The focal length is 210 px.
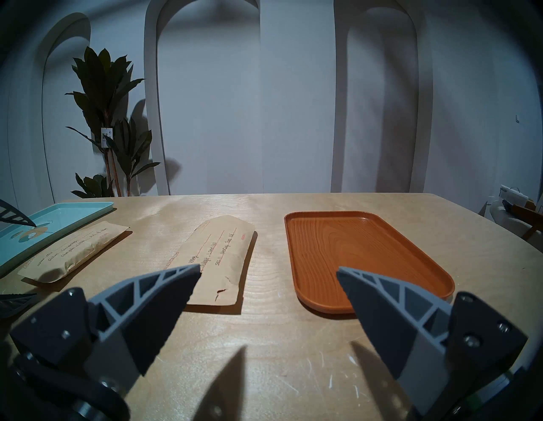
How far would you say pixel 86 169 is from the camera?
155.3 centimetres

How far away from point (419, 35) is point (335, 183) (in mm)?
1442

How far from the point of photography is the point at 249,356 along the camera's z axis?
14.0 cm

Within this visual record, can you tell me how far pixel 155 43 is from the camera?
1305 mm

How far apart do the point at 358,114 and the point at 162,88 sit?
4.995 ft

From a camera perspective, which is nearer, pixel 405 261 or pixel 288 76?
pixel 405 261

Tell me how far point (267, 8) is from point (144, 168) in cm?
135.2

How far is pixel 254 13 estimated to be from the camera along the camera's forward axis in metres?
1.290

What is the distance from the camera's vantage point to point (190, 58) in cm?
138.1

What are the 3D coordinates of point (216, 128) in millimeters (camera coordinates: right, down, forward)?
(-402, -618, 1548)

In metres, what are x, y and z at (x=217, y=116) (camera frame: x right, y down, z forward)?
(-0.389, -0.704, 1.520)

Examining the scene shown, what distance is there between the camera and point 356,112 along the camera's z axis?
1.538 meters

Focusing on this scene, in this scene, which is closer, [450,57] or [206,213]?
[206,213]

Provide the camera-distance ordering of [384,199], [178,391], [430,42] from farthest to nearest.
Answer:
[430,42] → [384,199] → [178,391]

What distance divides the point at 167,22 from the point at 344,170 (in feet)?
5.966

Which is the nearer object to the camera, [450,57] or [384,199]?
[384,199]

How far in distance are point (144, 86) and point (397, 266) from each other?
1691 mm

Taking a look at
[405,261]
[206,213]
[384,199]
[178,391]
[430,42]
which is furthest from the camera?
[430,42]

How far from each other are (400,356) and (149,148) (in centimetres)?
166.3

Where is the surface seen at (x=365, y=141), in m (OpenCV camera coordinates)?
(0.784, -0.547, 1.610)

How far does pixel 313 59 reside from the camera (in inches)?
49.24

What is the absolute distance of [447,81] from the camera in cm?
128.2

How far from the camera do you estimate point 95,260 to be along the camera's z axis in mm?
255
